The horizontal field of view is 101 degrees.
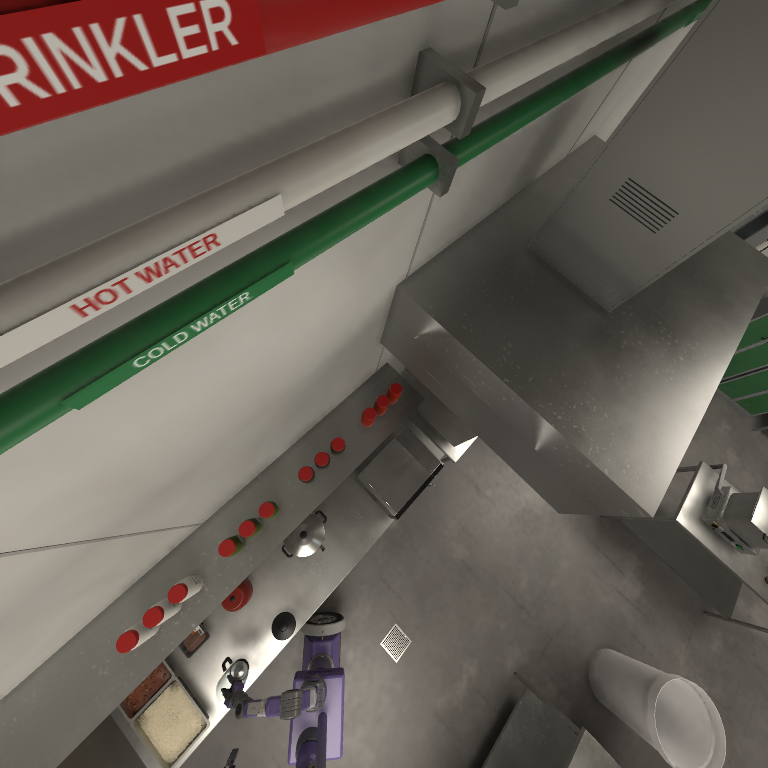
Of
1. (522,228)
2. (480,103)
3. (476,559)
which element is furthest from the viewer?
(476,559)

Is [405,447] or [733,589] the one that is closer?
[405,447]

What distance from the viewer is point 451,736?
2568 millimetres

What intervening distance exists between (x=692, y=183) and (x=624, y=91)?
1.057 meters

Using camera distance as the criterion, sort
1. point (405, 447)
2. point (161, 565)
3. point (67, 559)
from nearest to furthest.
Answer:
point (67, 559) → point (161, 565) → point (405, 447)

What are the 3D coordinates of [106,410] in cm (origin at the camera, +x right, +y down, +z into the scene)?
(-45.1, 4.3, 50.6)

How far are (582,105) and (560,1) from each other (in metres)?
0.708

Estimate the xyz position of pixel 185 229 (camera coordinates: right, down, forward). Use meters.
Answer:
(-0.188, -0.146, 0.295)

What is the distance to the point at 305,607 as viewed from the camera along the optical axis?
202.1 cm

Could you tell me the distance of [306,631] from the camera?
2.420 m

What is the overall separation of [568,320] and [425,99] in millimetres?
946

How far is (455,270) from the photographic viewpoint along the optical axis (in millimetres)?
1129

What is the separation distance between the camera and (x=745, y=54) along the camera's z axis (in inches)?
25.29

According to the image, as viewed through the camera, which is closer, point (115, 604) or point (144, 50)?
point (144, 50)

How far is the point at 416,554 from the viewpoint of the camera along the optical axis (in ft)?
9.883

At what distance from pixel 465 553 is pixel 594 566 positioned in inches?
55.01

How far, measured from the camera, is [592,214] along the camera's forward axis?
1009mm

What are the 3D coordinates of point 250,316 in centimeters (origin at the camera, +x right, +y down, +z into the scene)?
(-25.9, -13.1, 60.4)

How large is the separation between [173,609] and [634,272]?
6.963 feet

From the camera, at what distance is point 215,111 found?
0.320 metres

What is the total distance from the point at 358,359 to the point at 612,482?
100.2 cm

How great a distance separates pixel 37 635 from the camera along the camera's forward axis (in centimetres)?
96.9

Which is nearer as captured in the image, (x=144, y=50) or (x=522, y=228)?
(x=144, y=50)
